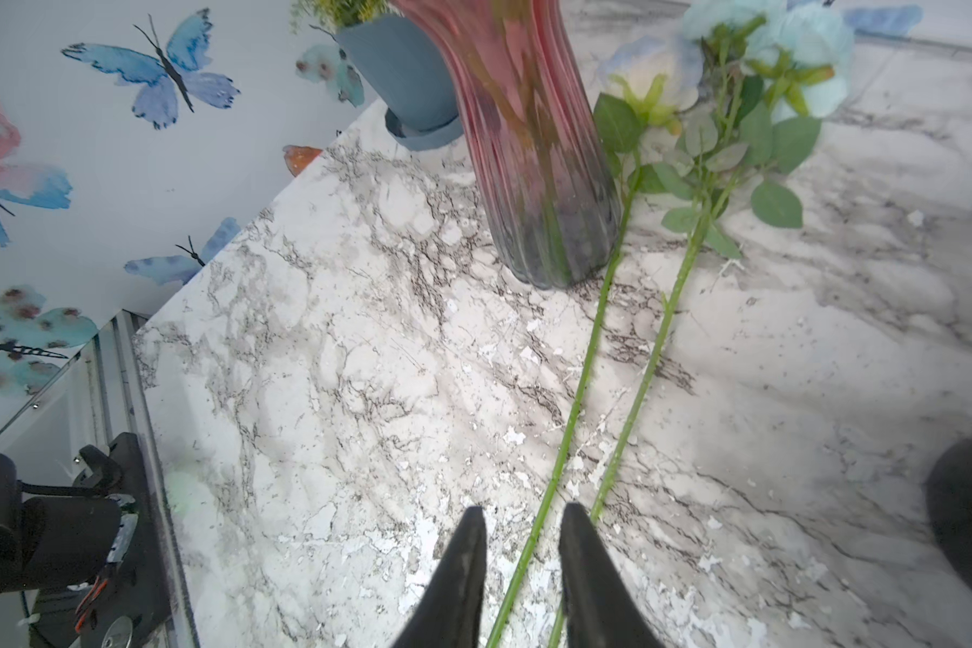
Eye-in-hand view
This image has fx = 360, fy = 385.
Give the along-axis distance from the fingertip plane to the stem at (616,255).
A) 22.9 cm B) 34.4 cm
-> A
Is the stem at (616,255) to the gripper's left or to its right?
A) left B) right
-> B
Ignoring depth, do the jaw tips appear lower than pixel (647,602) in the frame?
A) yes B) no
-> B
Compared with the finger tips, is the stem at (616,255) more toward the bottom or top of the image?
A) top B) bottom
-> A
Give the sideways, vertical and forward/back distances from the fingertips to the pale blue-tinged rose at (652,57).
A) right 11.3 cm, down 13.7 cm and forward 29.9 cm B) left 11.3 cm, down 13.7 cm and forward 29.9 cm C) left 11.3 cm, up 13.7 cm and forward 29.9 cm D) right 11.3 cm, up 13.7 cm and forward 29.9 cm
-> D
